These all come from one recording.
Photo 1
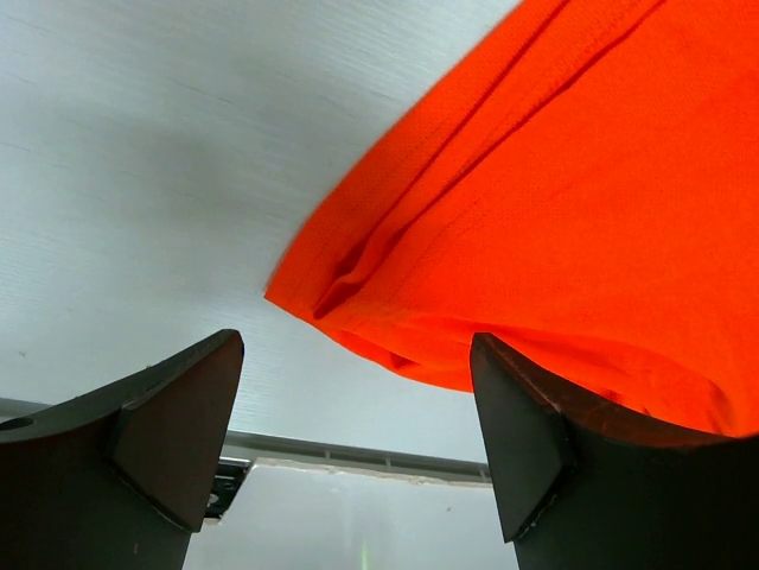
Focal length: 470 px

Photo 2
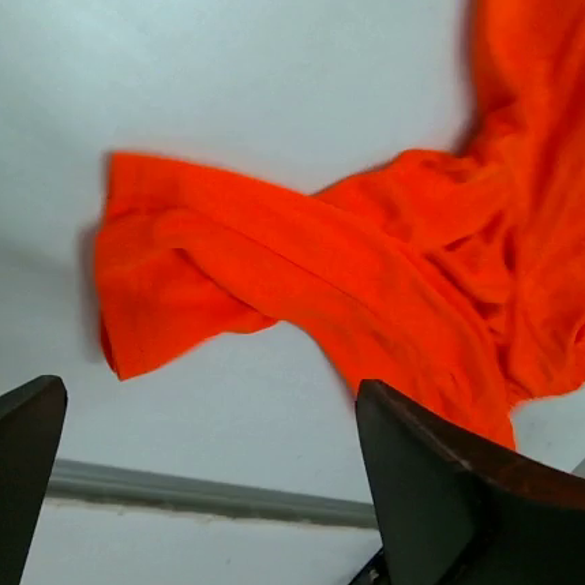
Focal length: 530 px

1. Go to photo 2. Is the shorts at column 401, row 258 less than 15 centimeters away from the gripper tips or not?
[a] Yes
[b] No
[b]
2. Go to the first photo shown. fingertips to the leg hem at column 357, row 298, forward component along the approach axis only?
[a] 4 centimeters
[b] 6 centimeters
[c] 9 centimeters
[b]
